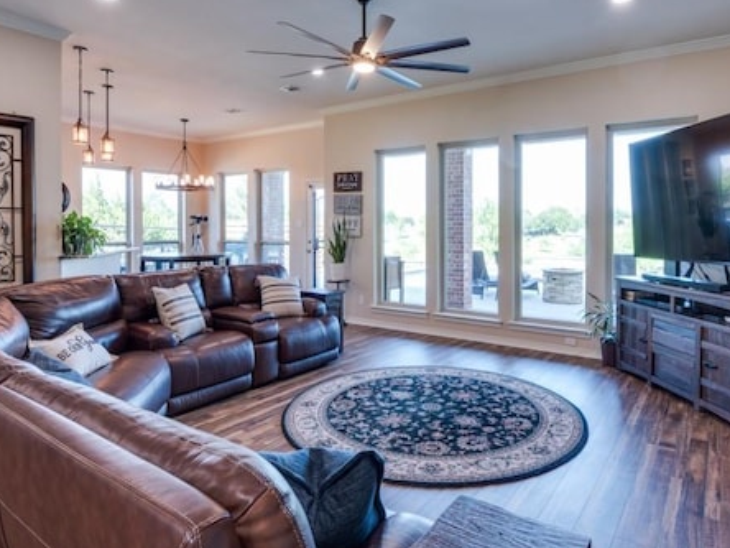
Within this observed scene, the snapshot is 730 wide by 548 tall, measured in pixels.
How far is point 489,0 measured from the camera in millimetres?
3550

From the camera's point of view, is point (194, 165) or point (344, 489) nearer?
point (344, 489)

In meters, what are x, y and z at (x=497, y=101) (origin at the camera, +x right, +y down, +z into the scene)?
(1.51, -1.97, 5.47)

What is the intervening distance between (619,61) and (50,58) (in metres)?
5.17

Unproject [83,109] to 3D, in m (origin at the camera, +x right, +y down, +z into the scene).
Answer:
(-3.85, -2.28, 7.02)

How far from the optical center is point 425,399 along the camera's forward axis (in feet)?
12.7

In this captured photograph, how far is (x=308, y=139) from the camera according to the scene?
26.4ft

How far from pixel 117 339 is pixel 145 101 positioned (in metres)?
4.10

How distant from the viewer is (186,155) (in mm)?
9380

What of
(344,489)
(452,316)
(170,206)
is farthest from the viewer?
(170,206)

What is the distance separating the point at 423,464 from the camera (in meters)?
2.85

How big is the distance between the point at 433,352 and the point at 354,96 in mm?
3449

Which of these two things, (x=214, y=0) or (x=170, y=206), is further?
(x=170, y=206)

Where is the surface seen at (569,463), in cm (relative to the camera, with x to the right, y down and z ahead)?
(119, 109, 284)

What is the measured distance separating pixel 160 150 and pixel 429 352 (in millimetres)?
6479

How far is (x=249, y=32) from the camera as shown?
4.25 meters

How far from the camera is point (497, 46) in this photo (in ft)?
14.6

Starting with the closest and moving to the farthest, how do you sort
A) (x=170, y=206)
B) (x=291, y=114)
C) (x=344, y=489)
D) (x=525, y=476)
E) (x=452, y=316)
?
(x=344, y=489), (x=525, y=476), (x=452, y=316), (x=291, y=114), (x=170, y=206)

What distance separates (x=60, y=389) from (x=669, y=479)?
9.36 feet

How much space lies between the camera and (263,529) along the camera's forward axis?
847 millimetres

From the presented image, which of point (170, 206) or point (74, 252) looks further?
point (170, 206)

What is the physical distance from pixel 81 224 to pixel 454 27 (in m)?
3.75

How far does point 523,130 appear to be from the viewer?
530 cm
